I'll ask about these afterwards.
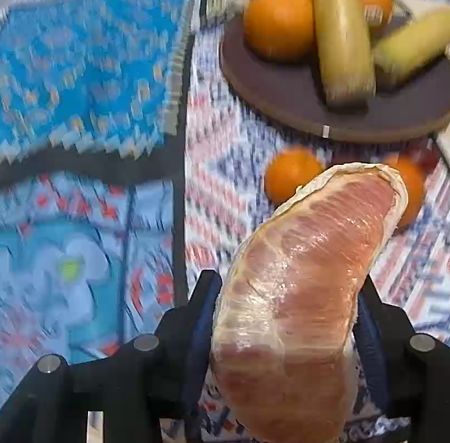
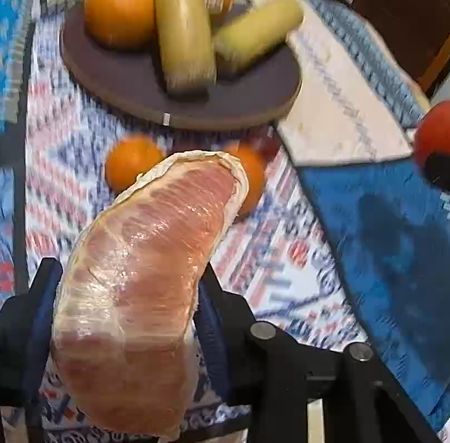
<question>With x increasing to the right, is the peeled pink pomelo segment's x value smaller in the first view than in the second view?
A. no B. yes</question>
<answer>A. no</answer>
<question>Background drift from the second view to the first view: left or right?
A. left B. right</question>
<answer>B. right</answer>
